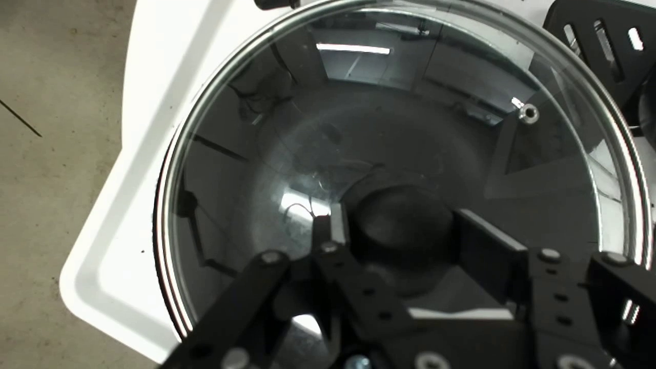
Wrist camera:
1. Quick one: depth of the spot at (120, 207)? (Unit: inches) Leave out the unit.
12.5
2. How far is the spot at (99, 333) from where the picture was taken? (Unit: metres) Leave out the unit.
1.099
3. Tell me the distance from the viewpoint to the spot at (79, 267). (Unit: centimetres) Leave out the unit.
31.0
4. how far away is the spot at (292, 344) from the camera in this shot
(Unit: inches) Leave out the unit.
7.0
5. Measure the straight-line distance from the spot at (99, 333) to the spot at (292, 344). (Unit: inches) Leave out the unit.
46.6
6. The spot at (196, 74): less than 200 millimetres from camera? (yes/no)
no
